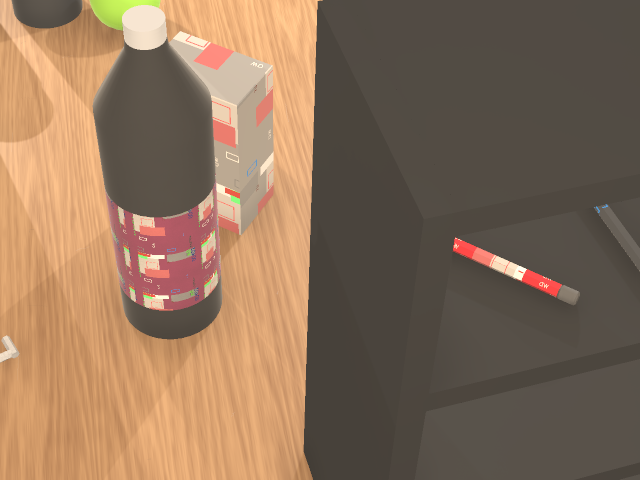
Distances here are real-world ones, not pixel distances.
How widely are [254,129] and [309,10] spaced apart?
0.341 m

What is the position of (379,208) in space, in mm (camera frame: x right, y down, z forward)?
(30, -16, 595)

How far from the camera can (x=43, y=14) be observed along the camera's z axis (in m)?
1.296

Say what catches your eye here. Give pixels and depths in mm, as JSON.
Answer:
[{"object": "pencil", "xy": [516, 272], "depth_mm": 687}]

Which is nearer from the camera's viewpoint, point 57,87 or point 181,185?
point 181,185

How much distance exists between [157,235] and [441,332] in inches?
13.17

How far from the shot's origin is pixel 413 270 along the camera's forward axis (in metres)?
0.559

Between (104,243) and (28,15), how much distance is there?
33.7cm

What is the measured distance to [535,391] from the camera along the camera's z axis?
0.814 meters

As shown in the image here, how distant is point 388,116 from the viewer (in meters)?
0.572

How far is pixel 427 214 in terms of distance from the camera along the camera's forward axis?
530mm

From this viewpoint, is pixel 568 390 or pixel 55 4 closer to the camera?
pixel 568 390

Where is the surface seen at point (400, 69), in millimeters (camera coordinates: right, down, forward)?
(40, -85, 596)

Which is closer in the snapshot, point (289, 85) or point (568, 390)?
point (568, 390)

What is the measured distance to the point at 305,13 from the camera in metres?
1.340

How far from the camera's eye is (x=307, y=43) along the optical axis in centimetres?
130.5

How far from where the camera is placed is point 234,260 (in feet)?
3.591

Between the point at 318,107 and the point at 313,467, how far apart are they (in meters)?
0.359
